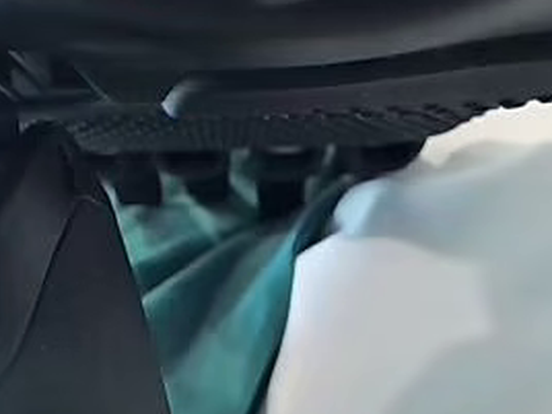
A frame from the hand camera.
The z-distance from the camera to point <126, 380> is 67 millimetres.
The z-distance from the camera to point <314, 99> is 72 millimetres.
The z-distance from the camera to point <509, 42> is 68 millimetres.
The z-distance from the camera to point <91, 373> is 60 millimetres.
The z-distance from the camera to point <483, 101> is 78 millimetres.
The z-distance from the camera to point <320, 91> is 71 millimetres.
